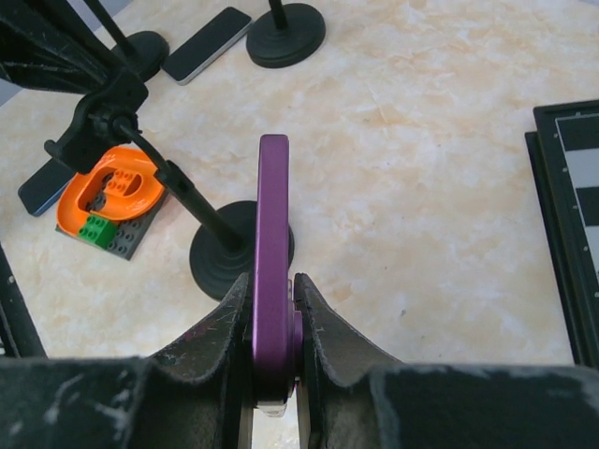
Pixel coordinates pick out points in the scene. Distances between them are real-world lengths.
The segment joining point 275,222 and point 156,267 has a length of 387 mm.
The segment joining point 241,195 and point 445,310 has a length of 246 mm.
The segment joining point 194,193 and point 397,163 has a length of 219 mm.
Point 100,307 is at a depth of 441 mm.
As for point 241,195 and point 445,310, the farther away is point 241,195.
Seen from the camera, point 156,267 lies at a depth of 446 mm.
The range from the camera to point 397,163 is 427 mm.
